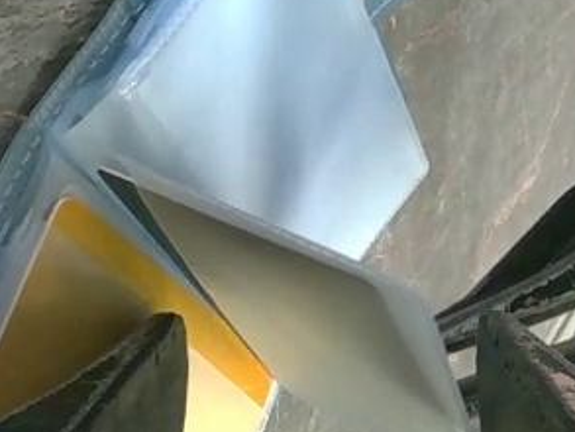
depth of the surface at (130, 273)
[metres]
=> It's roughly 0.142 metres from the lens.
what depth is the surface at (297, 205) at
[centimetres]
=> 18.0 centimetres from the camera.
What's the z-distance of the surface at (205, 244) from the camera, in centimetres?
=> The surface at (205, 244) sits about 13.0 centimetres away.
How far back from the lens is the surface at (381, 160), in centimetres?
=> Approximately 20.6 centimetres.
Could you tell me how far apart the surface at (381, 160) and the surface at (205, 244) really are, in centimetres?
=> Roughly 8.5 centimetres.
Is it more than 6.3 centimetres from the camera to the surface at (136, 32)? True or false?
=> True
